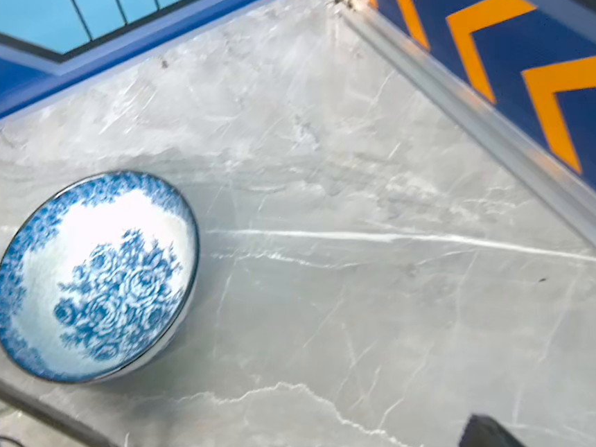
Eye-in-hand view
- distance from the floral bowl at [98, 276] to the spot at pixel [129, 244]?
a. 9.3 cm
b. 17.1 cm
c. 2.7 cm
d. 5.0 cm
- c
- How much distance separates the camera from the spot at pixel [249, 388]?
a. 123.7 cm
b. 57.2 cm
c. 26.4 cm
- c
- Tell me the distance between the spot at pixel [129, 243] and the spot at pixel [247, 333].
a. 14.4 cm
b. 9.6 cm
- b
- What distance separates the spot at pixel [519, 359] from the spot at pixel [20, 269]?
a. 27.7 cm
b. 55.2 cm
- a
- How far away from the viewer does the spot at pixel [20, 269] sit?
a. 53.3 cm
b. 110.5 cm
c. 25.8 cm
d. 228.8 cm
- c
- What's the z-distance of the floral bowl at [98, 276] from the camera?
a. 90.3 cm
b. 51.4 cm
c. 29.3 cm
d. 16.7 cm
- c
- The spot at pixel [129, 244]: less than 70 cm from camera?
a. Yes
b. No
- a
